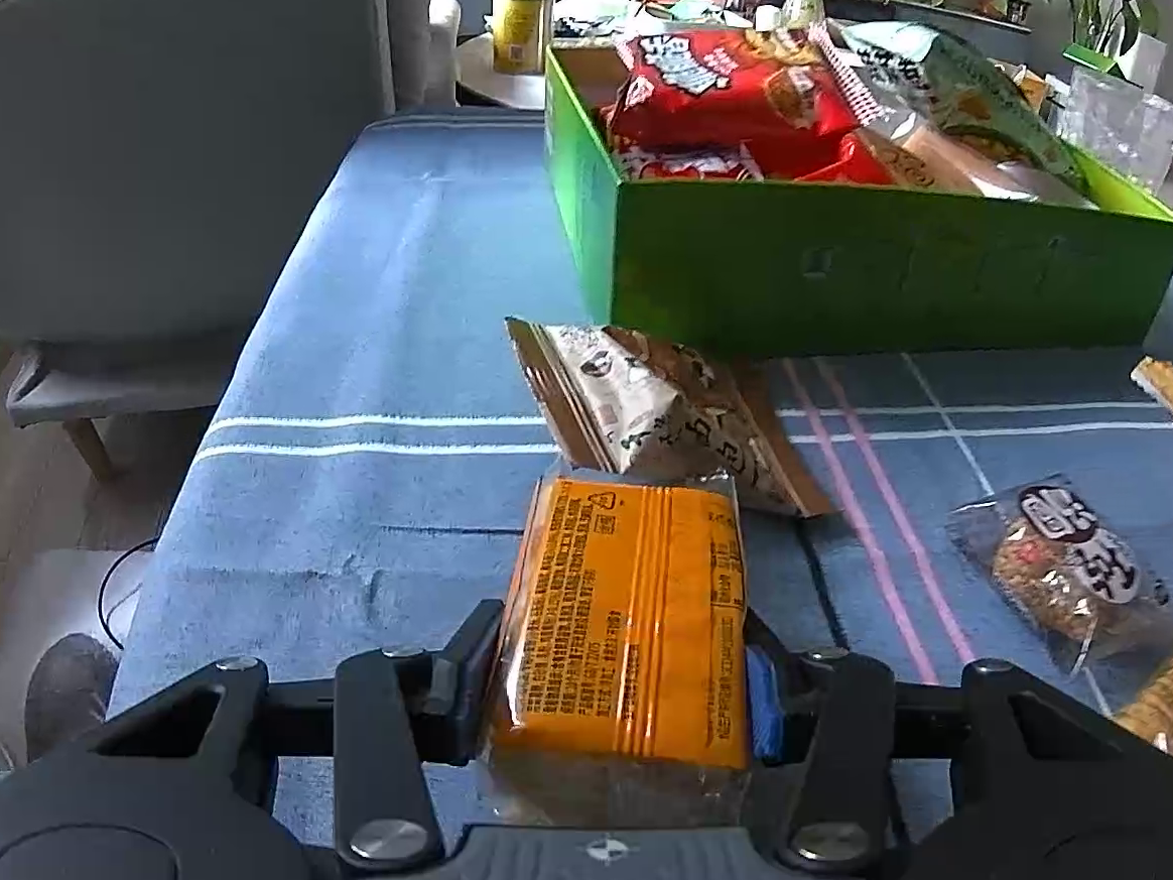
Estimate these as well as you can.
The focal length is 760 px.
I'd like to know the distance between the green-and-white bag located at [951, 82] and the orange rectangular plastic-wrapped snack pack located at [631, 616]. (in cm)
I get 31.2 centimetres.

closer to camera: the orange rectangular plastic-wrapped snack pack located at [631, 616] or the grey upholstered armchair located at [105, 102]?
The orange rectangular plastic-wrapped snack pack is the nearer one.

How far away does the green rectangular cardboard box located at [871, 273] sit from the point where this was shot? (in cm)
25.6 centimetres from the camera.

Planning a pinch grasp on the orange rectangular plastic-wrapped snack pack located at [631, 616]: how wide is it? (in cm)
About 4.1 centimetres, judging by the image.

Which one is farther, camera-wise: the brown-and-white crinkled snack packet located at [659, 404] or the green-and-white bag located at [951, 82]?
the green-and-white bag

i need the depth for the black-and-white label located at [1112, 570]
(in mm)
Estimated at 168 millimetres.

